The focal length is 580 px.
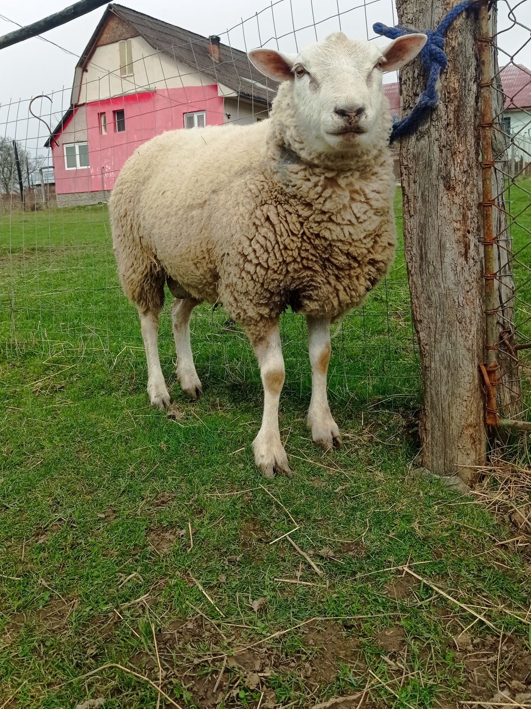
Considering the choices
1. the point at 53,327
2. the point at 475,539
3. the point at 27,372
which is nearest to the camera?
the point at 475,539

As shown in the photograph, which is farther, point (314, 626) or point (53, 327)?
point (53, 327)

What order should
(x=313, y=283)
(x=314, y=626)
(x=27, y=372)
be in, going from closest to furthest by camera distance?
(x=314, y=626) → (x=313, y=283) → (x=27, y=372)

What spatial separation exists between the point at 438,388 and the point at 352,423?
2.68 feet

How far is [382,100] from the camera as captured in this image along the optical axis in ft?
8.79

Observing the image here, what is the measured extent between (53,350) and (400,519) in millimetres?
3562

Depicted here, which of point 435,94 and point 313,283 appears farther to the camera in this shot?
point 313,283

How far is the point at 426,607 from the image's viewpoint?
198cm

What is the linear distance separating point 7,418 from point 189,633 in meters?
2.35

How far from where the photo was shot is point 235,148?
332cm

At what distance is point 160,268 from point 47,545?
6.96ft

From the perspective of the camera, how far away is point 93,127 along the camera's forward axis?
4.86 m

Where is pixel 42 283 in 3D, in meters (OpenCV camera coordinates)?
(-2.94, -0.94, 7.67)

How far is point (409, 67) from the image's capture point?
253cm

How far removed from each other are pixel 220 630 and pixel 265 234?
5.87 ft

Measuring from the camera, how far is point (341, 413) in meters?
3.53

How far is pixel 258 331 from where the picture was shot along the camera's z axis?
311 cm

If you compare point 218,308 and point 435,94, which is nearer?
point 435,94

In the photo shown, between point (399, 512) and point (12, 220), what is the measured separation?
5414mm

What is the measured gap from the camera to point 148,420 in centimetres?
366

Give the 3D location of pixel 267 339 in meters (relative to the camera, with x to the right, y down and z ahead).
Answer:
(0.01, -0.08, 3.13)

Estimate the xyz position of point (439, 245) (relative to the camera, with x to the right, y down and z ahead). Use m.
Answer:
(0.76, -0.48, 2.53)

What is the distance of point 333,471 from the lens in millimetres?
2900
